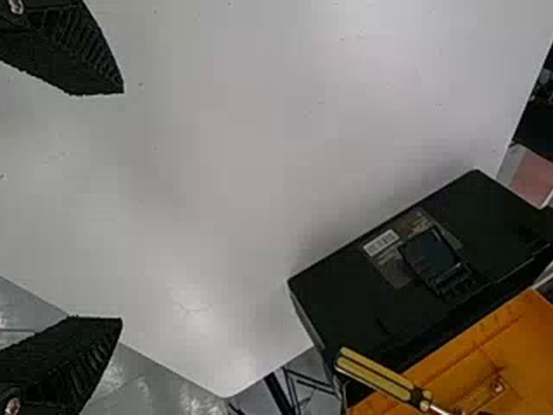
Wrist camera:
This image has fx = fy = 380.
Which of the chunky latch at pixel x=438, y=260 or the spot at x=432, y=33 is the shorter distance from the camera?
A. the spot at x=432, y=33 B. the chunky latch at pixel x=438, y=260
A
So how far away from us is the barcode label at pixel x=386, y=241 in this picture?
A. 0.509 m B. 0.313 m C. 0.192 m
A
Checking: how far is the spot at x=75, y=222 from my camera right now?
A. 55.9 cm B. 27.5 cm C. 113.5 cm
B
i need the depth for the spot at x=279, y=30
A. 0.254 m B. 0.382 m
A
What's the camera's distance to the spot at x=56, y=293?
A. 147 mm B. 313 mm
B
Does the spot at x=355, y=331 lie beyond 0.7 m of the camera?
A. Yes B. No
B
